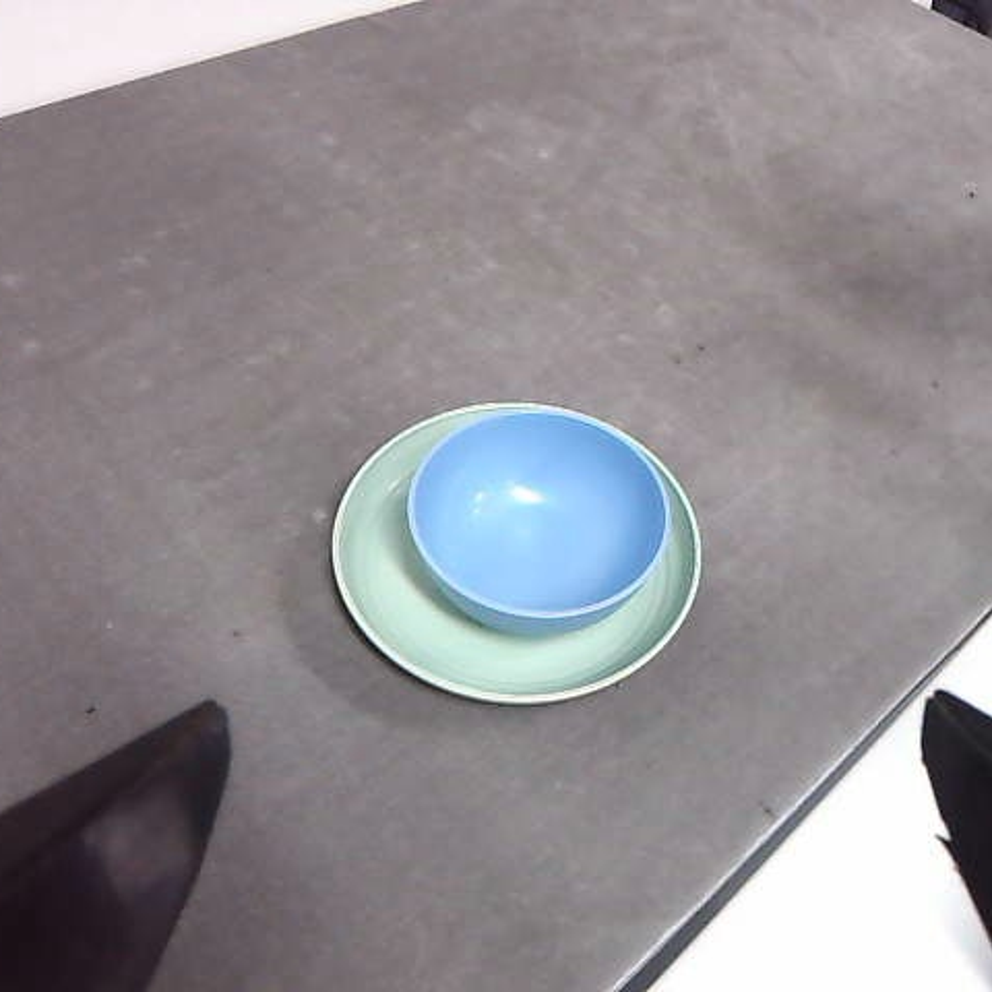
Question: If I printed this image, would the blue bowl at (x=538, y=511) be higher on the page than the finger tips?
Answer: Yes.

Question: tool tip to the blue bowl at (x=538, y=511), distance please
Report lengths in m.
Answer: 0.424 m.

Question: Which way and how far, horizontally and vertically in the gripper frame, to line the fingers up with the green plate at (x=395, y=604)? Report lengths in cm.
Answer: Left: 9.9 cm / down: 15.7 cm.

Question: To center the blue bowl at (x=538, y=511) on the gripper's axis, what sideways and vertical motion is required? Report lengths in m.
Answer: Left: 0.025 m / down: 0.128 m.

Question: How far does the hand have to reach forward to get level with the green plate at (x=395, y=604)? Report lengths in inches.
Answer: 13.5 in.

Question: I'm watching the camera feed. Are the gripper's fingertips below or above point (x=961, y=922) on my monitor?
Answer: Above.

